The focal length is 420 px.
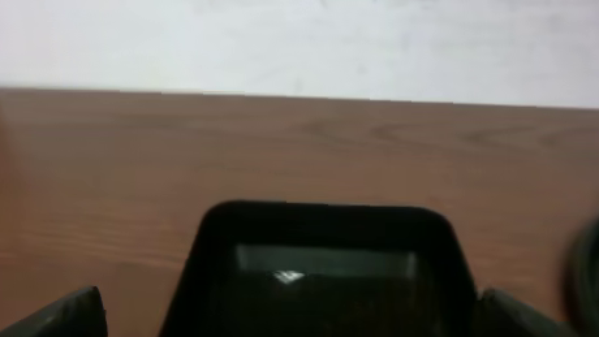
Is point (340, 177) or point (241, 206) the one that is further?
point (340, 177)

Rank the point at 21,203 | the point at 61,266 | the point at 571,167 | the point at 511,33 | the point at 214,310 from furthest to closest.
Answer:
the point at 511,33 > the point at 571,167 > the point at 21,203 > the point at 61,266 > the point at 214,310

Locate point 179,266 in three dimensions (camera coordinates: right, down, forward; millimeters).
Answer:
(-95, 77, 332)

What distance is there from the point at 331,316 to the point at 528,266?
16.5 centimetres

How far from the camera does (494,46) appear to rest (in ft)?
1.78

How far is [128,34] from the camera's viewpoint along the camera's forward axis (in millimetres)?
580

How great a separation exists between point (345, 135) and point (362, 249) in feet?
0.68

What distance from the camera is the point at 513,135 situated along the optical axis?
512 mm

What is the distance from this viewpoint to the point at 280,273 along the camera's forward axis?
323mm

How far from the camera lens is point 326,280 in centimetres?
31.7

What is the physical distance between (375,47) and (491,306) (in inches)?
19.97

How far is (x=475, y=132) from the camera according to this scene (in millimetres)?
522

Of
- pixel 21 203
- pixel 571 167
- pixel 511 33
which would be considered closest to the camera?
pixel 21 203

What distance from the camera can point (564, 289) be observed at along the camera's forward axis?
0.32 metres

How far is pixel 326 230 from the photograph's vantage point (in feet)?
1.08

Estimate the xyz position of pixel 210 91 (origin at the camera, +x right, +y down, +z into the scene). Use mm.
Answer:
(-131, -113, 616)

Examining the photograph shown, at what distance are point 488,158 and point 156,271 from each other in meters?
0.36

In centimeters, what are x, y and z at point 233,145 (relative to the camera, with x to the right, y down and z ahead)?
(-7.7, -2.7, 49.2)

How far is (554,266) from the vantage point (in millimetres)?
335

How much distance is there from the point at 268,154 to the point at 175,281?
19.7 cm

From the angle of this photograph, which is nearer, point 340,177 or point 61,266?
point 61,266

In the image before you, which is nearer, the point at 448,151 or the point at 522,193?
the point at 522,193

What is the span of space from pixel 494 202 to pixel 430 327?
0.17m
